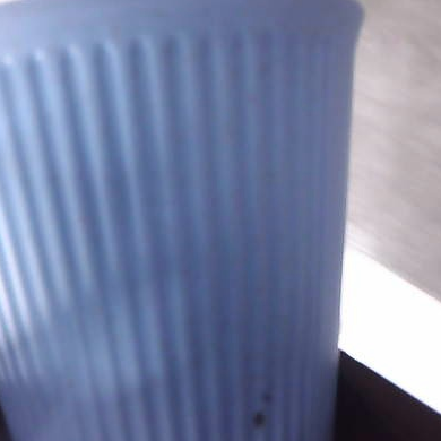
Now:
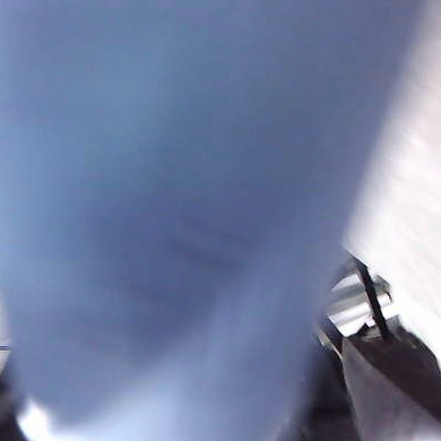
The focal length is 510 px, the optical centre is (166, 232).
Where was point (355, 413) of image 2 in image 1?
on the gripper
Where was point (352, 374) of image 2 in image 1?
on the gripper
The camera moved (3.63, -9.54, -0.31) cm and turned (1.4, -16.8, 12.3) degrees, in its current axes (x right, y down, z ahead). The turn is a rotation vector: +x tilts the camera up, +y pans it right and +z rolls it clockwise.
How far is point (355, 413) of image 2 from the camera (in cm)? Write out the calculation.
Same point in image 1: it moves with the camera, so can't triangulate
Depth ≈ 10.7 cm
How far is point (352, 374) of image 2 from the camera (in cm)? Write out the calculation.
Same point in image 1: it moves with the camera, so can't triangulate
Depth ≈ 10.8 cm
